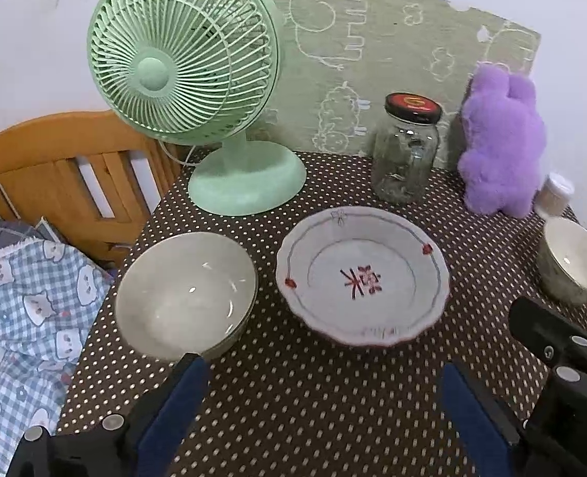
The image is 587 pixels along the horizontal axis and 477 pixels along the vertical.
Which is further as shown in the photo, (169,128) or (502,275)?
(502,275)

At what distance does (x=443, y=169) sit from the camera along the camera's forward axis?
48.3 centimetres

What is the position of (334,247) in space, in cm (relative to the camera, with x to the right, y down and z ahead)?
(4.6, 1.0, 35.4)

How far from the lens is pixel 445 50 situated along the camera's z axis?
359 mm

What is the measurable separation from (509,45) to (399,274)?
0.384 meters

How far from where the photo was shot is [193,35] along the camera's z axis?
0.688 ft

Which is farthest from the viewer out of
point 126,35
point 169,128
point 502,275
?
point 502,275

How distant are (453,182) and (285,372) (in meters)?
0.391

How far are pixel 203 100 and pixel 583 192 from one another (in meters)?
0.694

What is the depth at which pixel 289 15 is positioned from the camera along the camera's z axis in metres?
0.367

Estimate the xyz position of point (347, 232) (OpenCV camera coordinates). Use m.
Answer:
(0.062, -0.007, 0.360)

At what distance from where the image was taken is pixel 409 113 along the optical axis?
324 millimetres

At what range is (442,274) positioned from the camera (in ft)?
0.961

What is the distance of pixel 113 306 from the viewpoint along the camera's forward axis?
1.032ft

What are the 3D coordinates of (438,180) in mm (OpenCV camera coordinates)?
(228, -96, 461)

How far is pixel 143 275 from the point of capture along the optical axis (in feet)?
0.869

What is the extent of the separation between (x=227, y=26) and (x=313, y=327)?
26.0 cm

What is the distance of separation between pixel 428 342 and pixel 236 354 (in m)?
0.185

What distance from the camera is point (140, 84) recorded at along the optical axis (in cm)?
24.7

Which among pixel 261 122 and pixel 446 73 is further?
pixel 261 122

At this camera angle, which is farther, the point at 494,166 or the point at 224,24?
the point at 494,166

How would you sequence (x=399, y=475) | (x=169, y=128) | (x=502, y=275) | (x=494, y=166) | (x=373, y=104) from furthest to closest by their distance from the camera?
(x=373, y=104), (x=494, y=166), (x=502, y=275), (x=169, y=128), (x=399, y=475)
